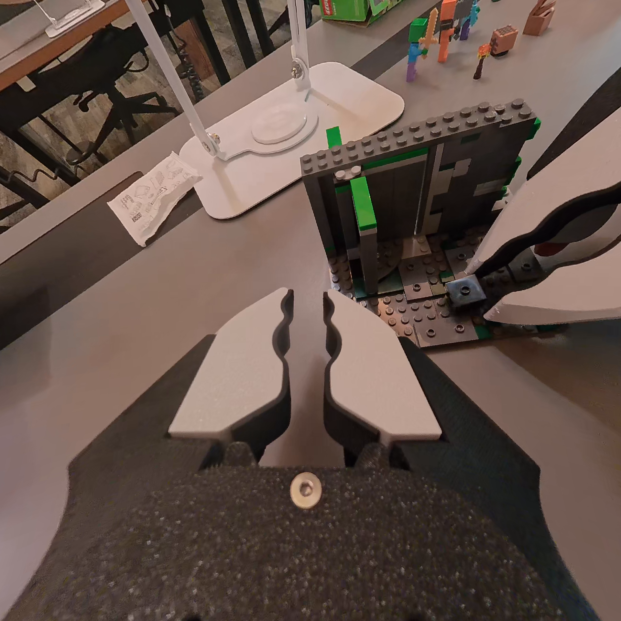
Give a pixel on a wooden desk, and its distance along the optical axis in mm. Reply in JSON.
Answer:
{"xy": [50, 50], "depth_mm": 898}

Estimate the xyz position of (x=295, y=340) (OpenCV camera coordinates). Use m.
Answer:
(-0.011, 0.021, 0.184)

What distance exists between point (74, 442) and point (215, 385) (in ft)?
0.659

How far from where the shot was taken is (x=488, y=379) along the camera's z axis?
5.77 inches

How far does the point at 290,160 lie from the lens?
0.858 feet

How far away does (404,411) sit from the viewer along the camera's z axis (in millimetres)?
69

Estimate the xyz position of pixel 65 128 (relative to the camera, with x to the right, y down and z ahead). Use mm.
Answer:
(-2159, -1603, 2296)

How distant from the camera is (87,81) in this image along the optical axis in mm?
1083

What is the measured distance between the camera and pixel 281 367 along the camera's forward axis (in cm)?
8.0

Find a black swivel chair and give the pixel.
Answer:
(101,84)

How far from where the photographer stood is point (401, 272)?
179 millimetres

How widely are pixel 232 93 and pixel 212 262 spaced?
0.282 metres

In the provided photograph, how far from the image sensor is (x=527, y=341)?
0.491 ft

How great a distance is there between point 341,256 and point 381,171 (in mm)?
66

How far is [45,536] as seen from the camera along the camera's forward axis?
0.166m

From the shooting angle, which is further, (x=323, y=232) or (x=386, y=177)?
(x=323, y=232)

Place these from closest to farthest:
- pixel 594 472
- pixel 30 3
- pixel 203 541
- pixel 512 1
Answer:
pixel 203 541
pixel 594 472
pixel 512 1
pixel 30 3

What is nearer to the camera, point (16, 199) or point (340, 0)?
point (340, 0)

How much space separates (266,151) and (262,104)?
0.333 ft
